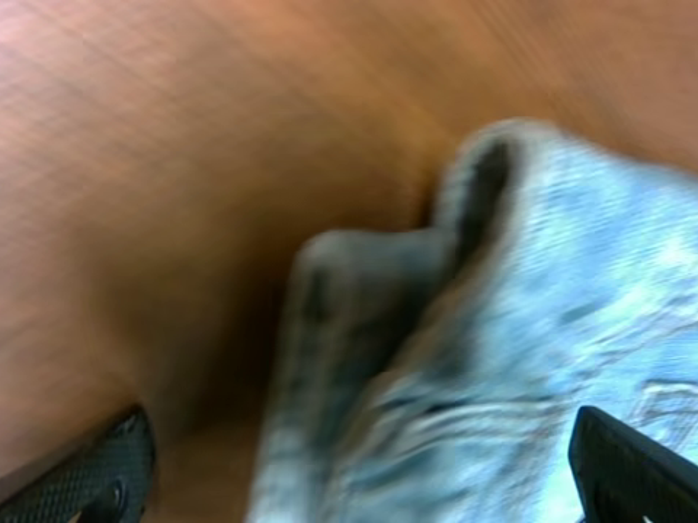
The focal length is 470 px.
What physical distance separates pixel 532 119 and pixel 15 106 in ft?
0.371

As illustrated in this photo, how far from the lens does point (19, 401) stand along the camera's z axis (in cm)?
9.0

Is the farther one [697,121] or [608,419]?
[697,121]

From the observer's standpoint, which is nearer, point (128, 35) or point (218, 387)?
point (128, 35)

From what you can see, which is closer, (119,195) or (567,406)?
(119,195)

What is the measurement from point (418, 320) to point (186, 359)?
5.3cm

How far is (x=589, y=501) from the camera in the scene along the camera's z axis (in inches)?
3.40

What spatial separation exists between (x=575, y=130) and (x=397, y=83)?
2.32 inches

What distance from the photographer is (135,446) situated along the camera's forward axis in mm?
92

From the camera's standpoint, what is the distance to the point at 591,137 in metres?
0.133

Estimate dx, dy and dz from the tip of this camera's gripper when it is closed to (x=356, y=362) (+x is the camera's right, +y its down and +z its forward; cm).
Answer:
(0.0, -1.1, 1.4)

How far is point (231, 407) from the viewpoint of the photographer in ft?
0.357

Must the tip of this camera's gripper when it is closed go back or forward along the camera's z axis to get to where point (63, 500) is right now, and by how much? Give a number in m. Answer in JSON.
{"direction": "back", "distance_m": 0.025}

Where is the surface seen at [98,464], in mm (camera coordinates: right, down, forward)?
(-42, 34, 79)

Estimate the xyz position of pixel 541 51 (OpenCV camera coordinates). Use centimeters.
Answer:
(4.9, -5.3, 11.8)

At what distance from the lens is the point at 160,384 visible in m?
0.100

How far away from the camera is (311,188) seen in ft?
0.336

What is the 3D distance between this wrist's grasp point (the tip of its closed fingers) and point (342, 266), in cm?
3.4

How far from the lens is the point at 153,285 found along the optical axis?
0.094m

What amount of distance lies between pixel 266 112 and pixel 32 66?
39 millimetres

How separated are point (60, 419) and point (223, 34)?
8.1 centimetres

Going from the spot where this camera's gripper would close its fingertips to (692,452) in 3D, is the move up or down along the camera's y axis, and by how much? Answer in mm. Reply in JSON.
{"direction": "down", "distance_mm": 38}

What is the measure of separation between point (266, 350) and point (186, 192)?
0.040m

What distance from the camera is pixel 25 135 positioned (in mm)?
79

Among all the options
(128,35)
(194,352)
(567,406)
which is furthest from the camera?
(567,406)

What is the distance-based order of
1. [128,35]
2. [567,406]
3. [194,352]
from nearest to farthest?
[128,35]
[194,352]
[567,406]

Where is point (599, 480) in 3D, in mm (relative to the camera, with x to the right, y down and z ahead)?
(45, 39, 83)
